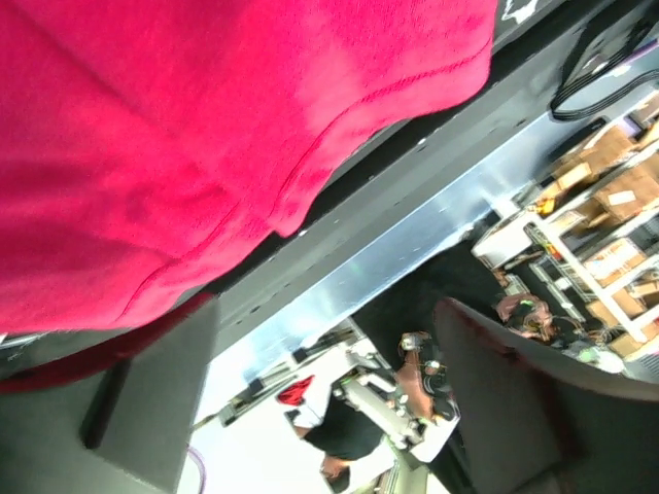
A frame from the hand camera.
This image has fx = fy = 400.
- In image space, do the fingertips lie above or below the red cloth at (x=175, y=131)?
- below
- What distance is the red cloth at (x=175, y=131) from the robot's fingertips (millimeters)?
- 79mm
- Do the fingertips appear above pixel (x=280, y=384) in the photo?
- yes
